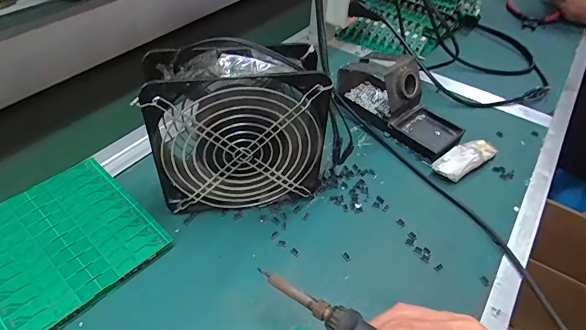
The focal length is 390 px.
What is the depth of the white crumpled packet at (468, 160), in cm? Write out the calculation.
Edge pixels: (439, 174), (487, 142)
Real size ≈ 6.7 cm
Size in pixels = sqrt((487 - 439)^2 + (174 - 142)^2) = 58 px
Distance = focal length * real size / size in pixels = 390 * 6.7 / 58 = 45.1 cm
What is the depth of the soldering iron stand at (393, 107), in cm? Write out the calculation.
Edge pixels: (362, 57), (437, 158)
Real size ≈ 15.7 cm
Size in pixels = sqrt((437 - 362)^2 + (158 - 57)^2) = 126 px
Distance = focal length * real size / size in pixels = 390 * 15.7 / 126 = 48.6 cm
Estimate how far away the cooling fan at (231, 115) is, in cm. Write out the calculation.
Edge pixels: (130, 103), (330, 103)
Real size ≈ 18.4 cm
Size in pixels = 330 - 130 = 200 px
Distance = focal length * real size / size in pixels = 390 * 18.4 / 200 = 35.9 cm
